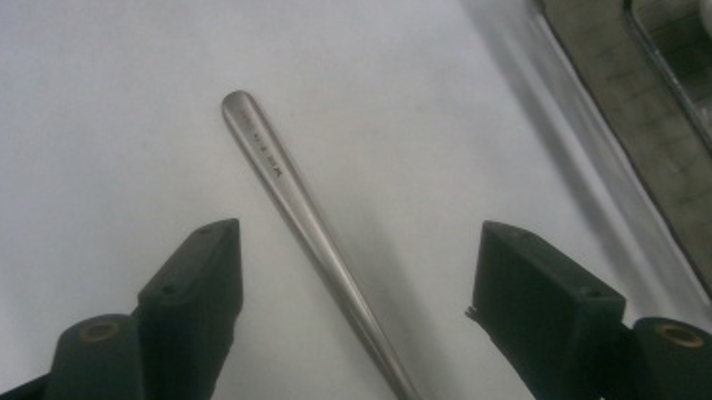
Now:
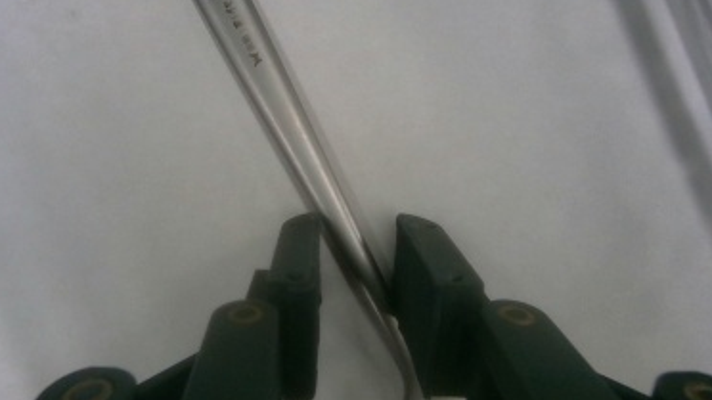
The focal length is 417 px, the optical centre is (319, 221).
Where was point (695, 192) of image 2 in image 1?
[609, 257]
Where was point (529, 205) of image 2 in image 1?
hidden
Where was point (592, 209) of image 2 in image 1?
hidden
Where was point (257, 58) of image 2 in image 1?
[279, 171]
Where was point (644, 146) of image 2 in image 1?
[566, 224]
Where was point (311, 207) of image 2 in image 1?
[320, 278]
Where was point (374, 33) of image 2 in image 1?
[362, 151]
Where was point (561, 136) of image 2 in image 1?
[504, 219]
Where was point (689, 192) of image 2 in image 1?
[604, 257]
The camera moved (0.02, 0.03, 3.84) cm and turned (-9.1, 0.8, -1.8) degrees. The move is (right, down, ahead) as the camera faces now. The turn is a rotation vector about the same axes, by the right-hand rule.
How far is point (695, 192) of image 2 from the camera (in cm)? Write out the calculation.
Same point in image 1: (609, 257)
Lens distortion: small
Corrected for the turn = (609, 257) rotated by (9.1, -0.8, 1.8) degrees = (599, 200)
Shift in x = 599 - 695 = -96 px
Pixels from centre = 599 - 319 = 280 px
Depth = (focal length × move right - pixels from centre × move ahead) / shift = (417 × 0.02 - 280 × 3.84) / (-96) = (8.34 - 1075.2) / (-96) = -1066.86 / (-96) = 11.1 cm
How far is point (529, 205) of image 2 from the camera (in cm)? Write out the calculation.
Same point in image 1: hidden, so can't triangulate
Estimated depth ≈ 11.0 cm
